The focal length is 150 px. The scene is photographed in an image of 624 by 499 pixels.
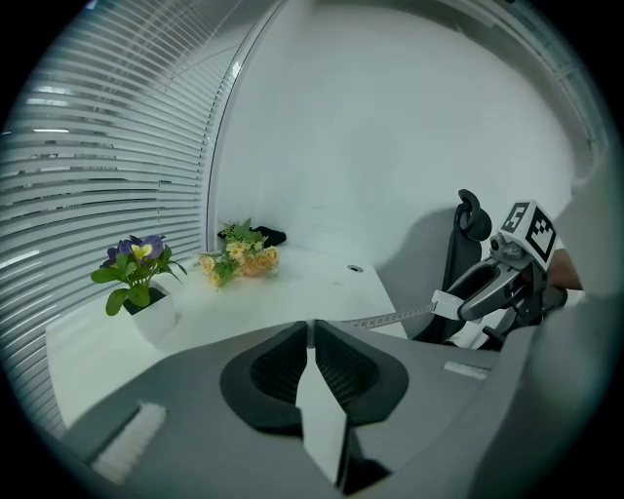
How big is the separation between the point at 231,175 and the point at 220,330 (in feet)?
1.64

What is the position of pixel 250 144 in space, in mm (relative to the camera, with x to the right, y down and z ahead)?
(-251, -424, 498)

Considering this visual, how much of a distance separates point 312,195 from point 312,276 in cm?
37.5

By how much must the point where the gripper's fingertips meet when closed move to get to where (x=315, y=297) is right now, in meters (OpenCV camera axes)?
(0.000, 0.063, 0.228)

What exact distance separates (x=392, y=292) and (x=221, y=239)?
0.79 metres

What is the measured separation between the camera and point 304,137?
571 millimetres

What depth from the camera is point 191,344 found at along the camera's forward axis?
0.496ft

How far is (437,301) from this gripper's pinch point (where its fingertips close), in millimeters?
179

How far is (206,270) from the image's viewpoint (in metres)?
0.29

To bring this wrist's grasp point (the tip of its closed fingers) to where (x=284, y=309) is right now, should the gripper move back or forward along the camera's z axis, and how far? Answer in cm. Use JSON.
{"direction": "forward", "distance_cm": 16.8}

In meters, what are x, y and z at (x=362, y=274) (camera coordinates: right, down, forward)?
(0.187, 0.095, 0.526)

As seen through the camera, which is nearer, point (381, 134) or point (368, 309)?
point (368, 309)

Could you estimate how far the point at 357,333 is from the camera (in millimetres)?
82

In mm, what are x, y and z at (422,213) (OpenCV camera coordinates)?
(492, -156, 555)

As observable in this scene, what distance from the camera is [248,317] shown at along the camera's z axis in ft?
0.77

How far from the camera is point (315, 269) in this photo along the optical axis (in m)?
0.49

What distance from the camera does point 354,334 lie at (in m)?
0.08

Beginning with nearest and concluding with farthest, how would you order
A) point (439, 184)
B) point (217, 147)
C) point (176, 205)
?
point (176, 205) < point (217, 147) < point (439, 184)

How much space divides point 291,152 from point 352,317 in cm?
68.8

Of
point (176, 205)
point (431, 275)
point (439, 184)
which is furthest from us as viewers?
point (431, 275)

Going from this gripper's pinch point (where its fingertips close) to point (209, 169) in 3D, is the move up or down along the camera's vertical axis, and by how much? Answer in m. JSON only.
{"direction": "up", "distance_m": 0.302}

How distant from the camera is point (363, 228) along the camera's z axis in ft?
2.05

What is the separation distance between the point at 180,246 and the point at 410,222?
86.6cm

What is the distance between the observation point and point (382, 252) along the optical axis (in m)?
0.63

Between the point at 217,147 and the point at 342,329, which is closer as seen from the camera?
the point at 342,329

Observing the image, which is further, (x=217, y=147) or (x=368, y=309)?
(x=217, y=147)

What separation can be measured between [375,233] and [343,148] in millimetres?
398
